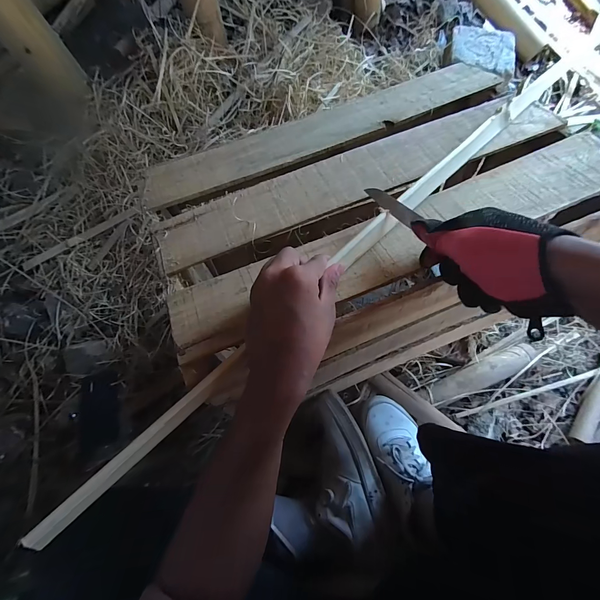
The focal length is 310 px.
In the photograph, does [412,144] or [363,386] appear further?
[363,386]

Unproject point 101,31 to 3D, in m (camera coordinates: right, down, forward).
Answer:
(-0.715, -0.966, 1.110)

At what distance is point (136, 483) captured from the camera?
0.620 meters

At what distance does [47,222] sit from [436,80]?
985 mm

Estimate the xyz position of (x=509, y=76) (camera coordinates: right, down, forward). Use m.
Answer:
(0.606, -0.644, 0.890)

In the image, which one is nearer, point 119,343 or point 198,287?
point 198,287

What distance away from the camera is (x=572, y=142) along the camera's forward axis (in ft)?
1.336

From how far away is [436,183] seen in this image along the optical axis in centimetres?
38.5

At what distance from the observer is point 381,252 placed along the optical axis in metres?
0.358

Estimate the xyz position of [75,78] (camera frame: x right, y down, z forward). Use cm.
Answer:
(-60.4, -59.6, 83.1)

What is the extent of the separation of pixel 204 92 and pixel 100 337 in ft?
2.318

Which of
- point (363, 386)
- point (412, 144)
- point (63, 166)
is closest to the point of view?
point (412, 144)

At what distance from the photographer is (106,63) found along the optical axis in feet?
3.321

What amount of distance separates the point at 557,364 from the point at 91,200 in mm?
1222

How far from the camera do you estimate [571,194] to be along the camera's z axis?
0.366 m

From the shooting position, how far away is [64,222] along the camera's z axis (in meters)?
0.836

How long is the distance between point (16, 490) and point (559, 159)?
1.088m

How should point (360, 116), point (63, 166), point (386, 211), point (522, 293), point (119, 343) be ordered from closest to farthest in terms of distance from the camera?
point (522, 293)
point (386, 211)
point (360, 116)
point (119, 343)
point (63, 166)

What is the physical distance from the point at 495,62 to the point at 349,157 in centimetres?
84.8

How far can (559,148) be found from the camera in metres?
0.405

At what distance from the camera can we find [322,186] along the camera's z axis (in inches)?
16.31

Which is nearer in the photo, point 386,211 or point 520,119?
point 386,211

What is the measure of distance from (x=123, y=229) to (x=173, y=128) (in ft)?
0.997
